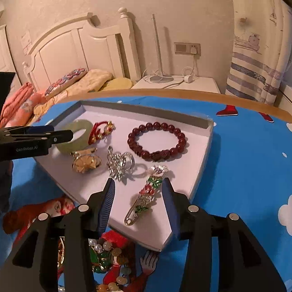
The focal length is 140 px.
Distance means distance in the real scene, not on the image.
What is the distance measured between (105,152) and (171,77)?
80.8 cm

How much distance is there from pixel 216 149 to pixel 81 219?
0.181 meters

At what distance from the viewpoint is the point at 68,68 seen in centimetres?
100.3

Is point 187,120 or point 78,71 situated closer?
point 187,120

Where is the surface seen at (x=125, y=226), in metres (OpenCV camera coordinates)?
(-0.020, 0.079, 0.120)

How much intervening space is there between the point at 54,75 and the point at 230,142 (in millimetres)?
1602

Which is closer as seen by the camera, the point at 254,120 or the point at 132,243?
the point at 132,243

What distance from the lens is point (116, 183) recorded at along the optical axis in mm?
159

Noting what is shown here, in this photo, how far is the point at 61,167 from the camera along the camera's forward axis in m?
0.186

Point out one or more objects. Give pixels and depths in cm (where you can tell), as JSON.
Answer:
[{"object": "blue cloth", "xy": [249, 161], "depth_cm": 15.3}, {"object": "white headboard", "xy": [83, 42], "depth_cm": 79.7}, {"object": "wall socket", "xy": [186, 48], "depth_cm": 71.8}, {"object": "dark red bead bracelet", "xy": [157, 140]}, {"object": "flowered pin", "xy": [148, 193], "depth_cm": 13.7}, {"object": "gold ring", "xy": [85, 162]}]

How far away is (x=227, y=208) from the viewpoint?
0.389ft

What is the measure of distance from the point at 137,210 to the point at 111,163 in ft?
0.229

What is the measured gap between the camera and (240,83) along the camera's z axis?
492 mm

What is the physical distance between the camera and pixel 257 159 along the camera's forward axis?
0.498 feet

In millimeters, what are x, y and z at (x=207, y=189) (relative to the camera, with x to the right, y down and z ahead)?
(69, 48, 139)

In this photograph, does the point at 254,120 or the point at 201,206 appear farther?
the point at 254,120

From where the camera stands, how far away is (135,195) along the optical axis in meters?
0.145

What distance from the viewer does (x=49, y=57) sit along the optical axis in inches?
36.62
